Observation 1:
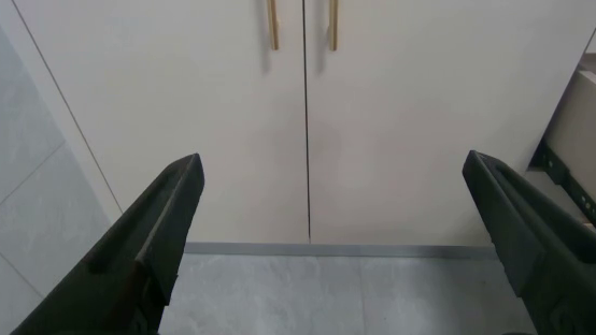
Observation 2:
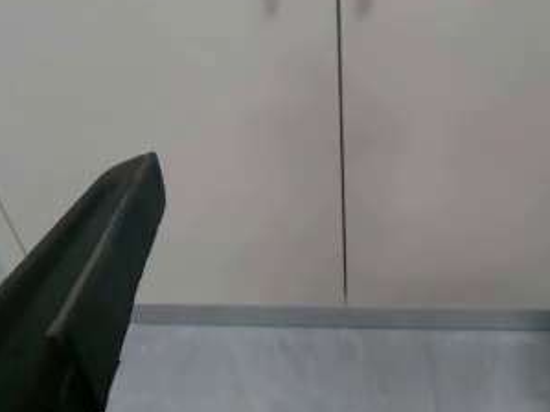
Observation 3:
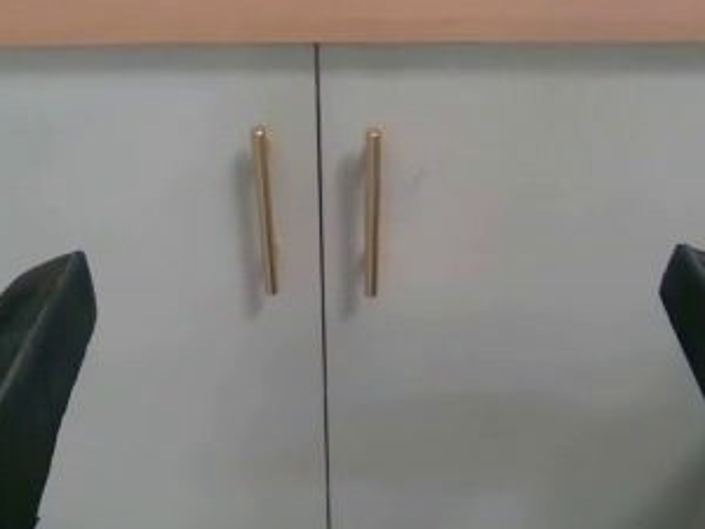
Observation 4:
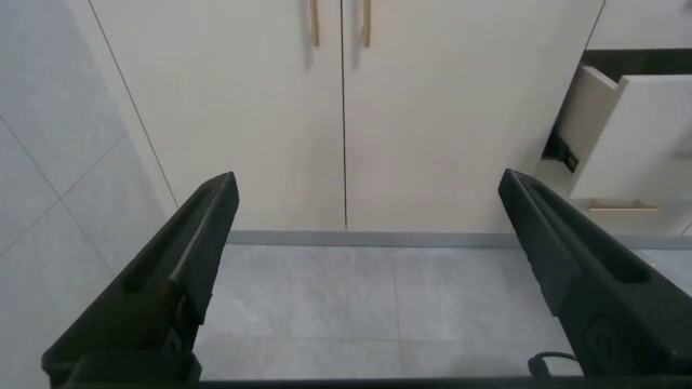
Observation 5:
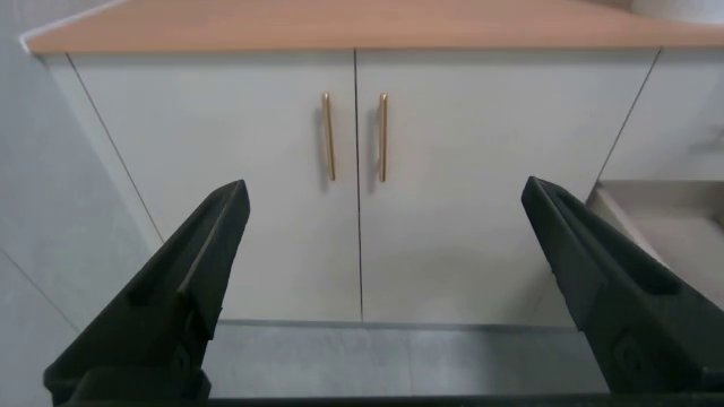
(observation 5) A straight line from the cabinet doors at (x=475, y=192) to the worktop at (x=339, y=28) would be 307 mm long.
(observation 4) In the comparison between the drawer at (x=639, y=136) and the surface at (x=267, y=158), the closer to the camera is the drawer at (x=639, y=136).
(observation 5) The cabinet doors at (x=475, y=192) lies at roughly 573 mm from the camera.
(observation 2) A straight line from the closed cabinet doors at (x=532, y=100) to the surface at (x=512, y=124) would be 29 mm long.
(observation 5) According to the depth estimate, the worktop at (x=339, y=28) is 441 mm from the camera.
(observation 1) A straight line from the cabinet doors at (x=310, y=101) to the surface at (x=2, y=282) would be 484 mm long.
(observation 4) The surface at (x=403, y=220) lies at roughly 774 mm from the camera.
